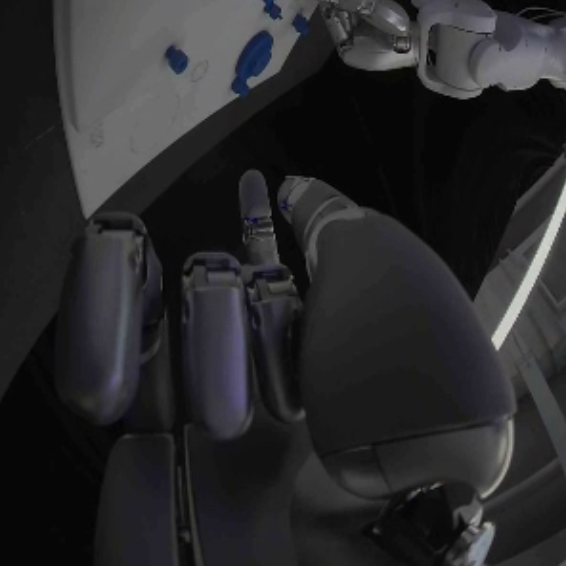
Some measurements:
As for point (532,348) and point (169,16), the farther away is point (532,348).
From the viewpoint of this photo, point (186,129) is 29 cm away.
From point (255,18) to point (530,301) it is 242 cm.
